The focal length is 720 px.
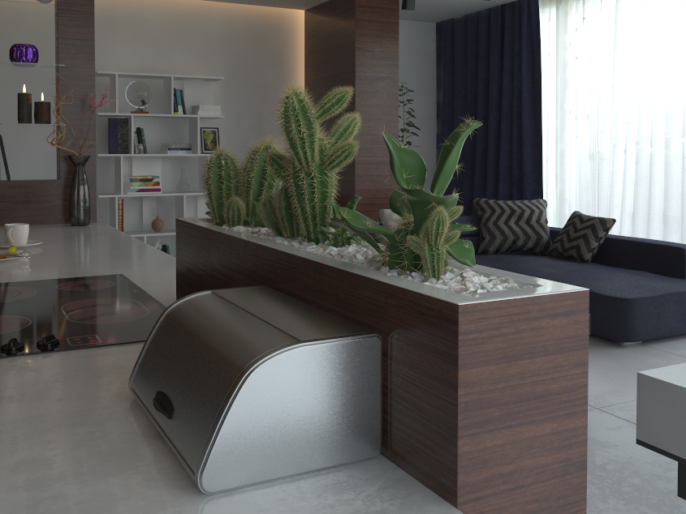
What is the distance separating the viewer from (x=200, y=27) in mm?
6630

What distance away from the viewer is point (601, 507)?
2.38m

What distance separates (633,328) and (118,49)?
4.82 metres

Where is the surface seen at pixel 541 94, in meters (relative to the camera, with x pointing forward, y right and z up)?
(6.51, 1.81, 1.49)

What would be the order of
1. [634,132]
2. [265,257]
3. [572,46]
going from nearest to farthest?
[265,257]
[634,132]
[572,46]

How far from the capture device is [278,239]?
121cm

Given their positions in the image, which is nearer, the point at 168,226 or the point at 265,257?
the point at 265,257

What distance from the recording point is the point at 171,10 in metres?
6.48

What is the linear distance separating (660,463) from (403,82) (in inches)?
221

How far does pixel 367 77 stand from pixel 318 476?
5748mm

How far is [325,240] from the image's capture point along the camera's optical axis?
3.92 feet

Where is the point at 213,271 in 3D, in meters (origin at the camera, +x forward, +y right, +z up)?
(1.39, -0.25, -0.03)

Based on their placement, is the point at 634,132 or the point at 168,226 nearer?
the point at 634,132

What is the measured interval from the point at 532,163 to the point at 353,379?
6.22m

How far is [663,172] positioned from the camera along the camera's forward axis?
18.1 feet

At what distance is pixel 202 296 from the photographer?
1.05 metres

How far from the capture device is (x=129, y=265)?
223 cm

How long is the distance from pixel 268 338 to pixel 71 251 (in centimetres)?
192

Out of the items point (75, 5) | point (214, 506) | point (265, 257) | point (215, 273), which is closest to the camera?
point (214, 506)

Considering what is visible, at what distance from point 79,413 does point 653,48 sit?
5599 millimetres

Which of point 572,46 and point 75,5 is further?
point 572,46

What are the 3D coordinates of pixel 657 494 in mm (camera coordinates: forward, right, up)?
(2470, 1018, -766)

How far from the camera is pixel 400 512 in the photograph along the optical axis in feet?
2.41
